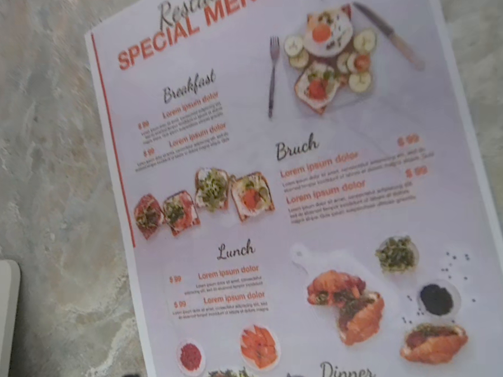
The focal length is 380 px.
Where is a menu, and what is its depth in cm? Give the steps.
Position in the image: (315, 245)
Edges: (129, 274), (485, 179)
Size in the image = √((485 - 129)² + (274 - 179)²) = 368 px
Physical size ≈ 21.4 cm
Distance = focal length · physical size / size in the image = 380 · 21.4 / 368 = 22.1 cm
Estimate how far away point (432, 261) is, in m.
0.18
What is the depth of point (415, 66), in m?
0.18
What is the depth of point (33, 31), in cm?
30.5
